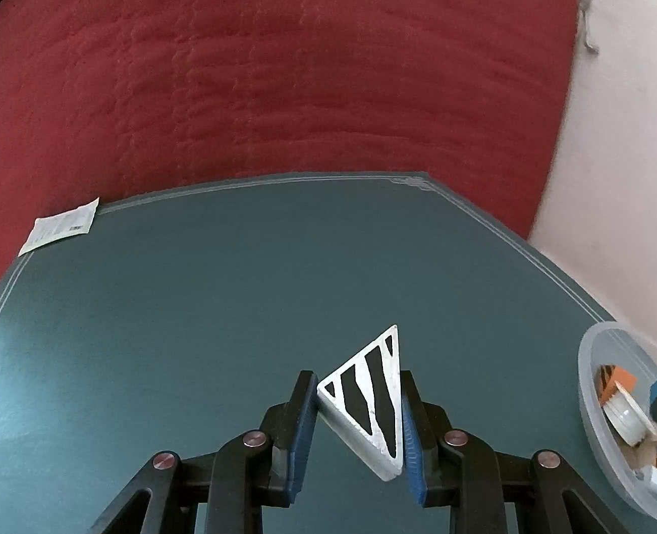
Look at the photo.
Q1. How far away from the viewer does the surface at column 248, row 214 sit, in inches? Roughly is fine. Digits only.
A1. 15

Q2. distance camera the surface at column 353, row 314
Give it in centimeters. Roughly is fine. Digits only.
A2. 24

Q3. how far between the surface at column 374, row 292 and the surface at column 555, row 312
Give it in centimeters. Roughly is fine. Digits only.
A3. 19

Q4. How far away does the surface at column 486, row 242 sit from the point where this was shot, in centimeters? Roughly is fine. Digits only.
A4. 36

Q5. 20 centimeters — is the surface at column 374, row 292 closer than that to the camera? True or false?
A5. false

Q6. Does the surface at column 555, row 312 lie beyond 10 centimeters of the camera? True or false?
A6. true

